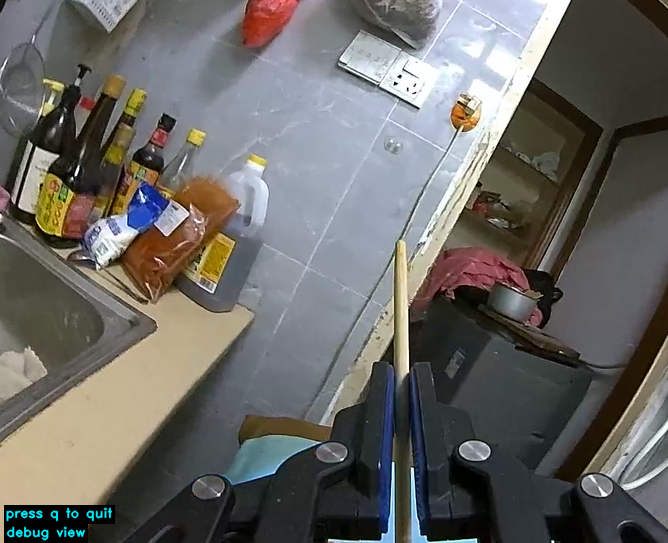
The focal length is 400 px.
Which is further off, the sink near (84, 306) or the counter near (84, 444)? The sink.
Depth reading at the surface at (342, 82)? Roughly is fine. 65 cm.
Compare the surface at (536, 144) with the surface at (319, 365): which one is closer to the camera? The surface at (319, 365).
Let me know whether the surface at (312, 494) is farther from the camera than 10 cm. No.
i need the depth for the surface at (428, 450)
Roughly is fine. 8 cm.
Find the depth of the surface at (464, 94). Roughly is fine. 63 cm.
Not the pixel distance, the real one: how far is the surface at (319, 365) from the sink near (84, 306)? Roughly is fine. 44 cm.
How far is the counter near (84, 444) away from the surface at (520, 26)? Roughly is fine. 92 cm.
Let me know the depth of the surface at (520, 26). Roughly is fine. 62 cm.
